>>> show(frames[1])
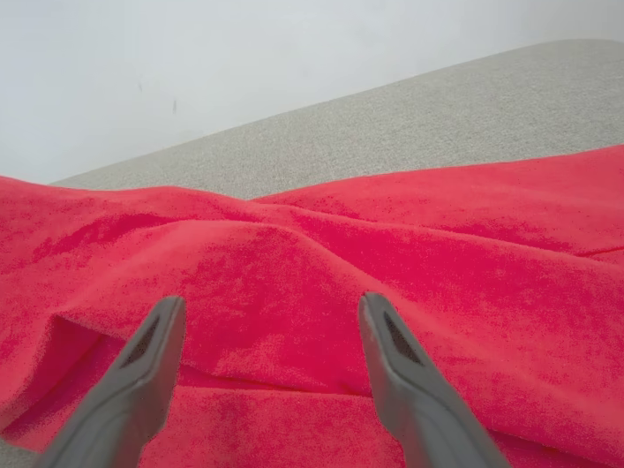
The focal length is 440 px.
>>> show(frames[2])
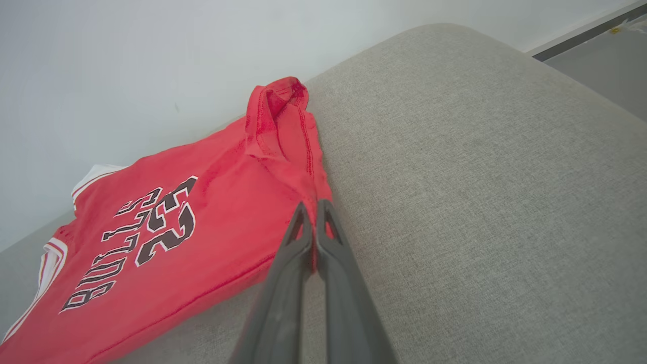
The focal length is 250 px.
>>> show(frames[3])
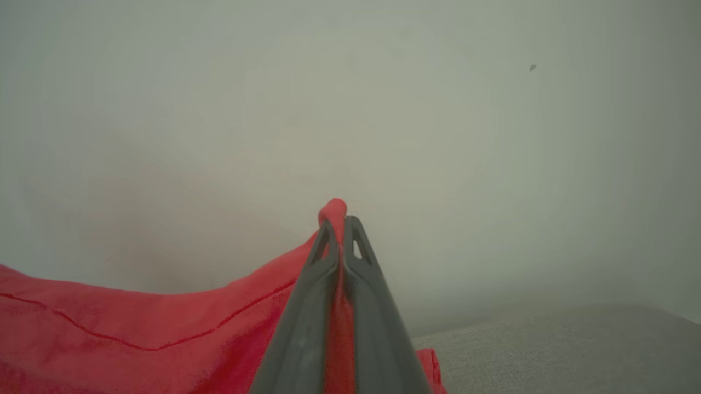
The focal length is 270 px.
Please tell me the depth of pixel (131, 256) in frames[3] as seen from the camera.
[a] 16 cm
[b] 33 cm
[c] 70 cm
[b]
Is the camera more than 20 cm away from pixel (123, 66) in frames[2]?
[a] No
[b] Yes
[b]
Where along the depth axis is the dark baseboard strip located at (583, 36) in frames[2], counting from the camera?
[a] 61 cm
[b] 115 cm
[a]
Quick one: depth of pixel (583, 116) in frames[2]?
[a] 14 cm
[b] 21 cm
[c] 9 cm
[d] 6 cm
[b]
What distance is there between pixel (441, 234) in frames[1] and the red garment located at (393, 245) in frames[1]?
2 cm
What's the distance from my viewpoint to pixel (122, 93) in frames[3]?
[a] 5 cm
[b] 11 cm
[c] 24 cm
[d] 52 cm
[c]
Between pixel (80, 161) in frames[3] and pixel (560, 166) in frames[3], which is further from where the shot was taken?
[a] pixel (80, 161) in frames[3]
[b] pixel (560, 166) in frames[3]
[b]
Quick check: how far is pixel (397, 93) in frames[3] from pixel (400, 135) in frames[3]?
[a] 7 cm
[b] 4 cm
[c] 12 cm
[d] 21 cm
[b]
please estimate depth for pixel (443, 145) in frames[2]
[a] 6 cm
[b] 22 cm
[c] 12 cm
[b]
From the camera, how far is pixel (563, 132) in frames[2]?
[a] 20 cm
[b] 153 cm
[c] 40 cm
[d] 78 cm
[a]
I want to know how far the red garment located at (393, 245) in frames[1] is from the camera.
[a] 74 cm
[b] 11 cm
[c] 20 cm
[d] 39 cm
[c]
